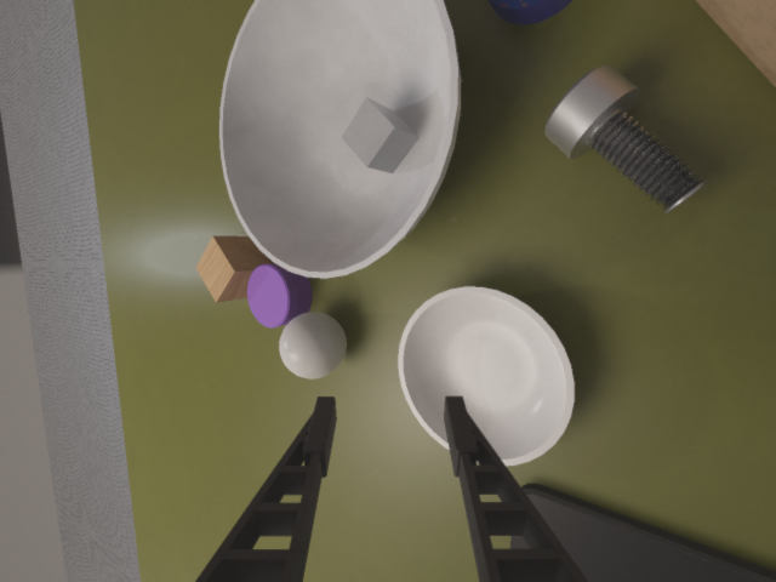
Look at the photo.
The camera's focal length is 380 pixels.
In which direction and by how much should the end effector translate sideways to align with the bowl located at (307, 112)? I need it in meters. From here, 0.051 m left.
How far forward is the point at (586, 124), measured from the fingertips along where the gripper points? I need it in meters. The point at (586, 124): 0.057 m.
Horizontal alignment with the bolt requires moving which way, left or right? Going by the photo, right.
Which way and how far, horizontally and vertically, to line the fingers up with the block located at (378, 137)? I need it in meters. 0.005 m left and 0.072 m up should do it.
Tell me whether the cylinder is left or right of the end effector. Pretty sure it's left.
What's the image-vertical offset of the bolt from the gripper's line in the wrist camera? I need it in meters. 0.074 m up in the wrist view.
